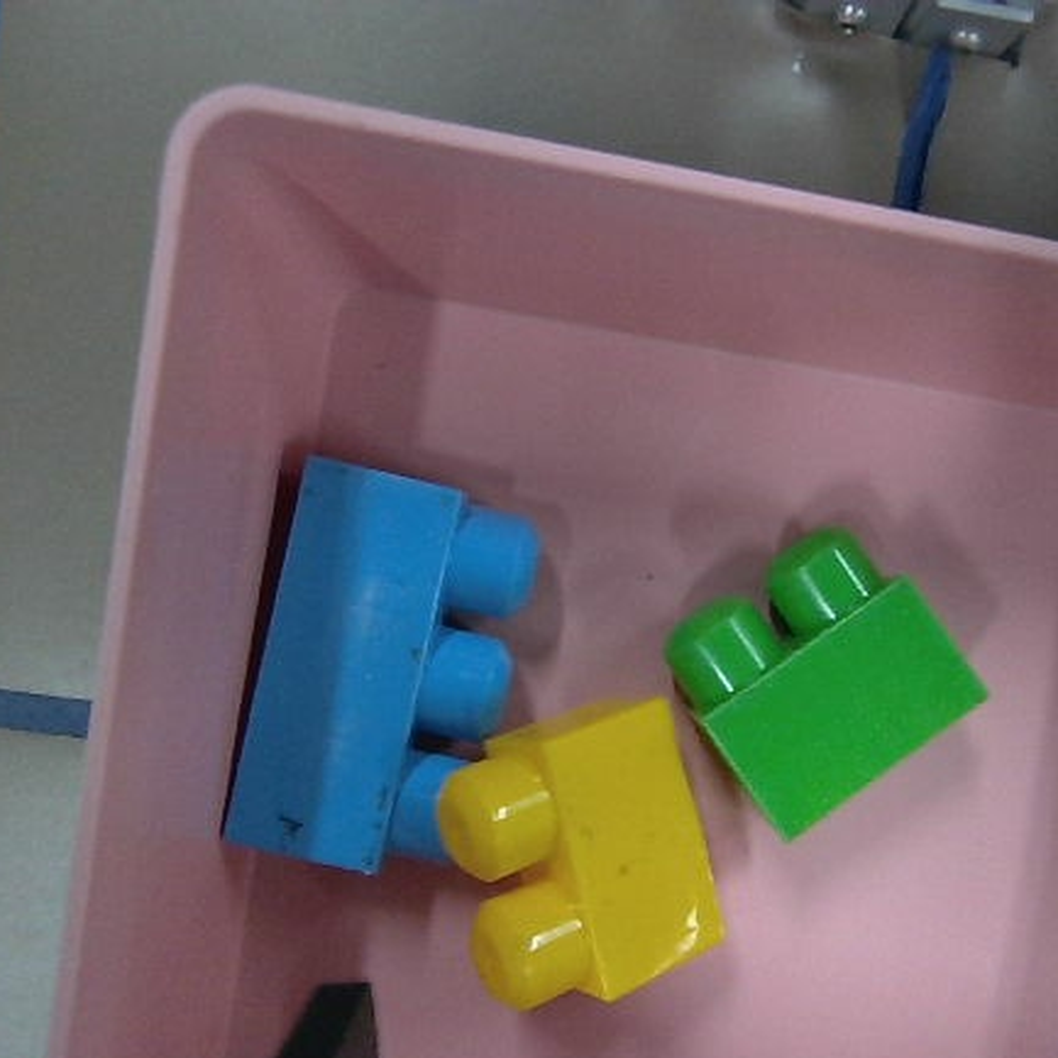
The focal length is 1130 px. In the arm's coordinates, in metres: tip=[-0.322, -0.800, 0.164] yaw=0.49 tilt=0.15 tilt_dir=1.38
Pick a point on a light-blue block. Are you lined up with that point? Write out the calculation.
Light-blue block: pixel (367, 670)
Where the gripper would land: (655, 832)
Gap right in the image: about -0.068 m
Gap up in the image: about 0.041 m
Image right, in the arm's axes = (cos(yaw), sin(yaw)) = (cos(0.49), sin(0.49)) = (0.882, 0.471)
Image up, in the arm's axes = (-sin(yaw), cos(yaw)) = (-0.471, 0.882)
Move = gap right * image right + gap up * image up = -0.068 * (0.882, 0.471) + 0.041 * (-0.471, 0.882) = (-0.079, 0.004) m
New position = tip + move = (-0.322, -0.800) + (-0.079, 0.004) = (-0.401, -0.796) m
Length of the move = sqrt((-0.079)^2 + 0.004^2) = 0.079 m
Lined up (within 0.02 m)? 0.079 >= 0.02, so no
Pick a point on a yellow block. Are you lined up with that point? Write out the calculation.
Yellow block: pixel (577, 800)
Where the gripper would land: (655, 832)
Gap right in the image: about -0.019 m
Gap up in the image: about 0.010 m
Image right, in the arm's axes = (cos(yaw), sin(yaw)) = (cos(0.49), sin(0.49)) = (0.882, 0.471)
Image up, in the arm's axes = (-sin(yaw), cos(yaw)) = (-0.471, 0.882)
Move = gap right * image right + gap up * image up = -0.019 * (0.882, 0.471) + 0.010 * (-0.471, 0.882) = (-0.021, 0.000) m
New position = tip + move = (-0.322, -0.800) + (-0.021, 0.000) = (-0.343, -0.800) m
Length of the move = sqrt((-0.021)^2 + 0.000^2) = 0.021 m
Lined up (within 0.02 m)? 0.021 >= 0.02, so no
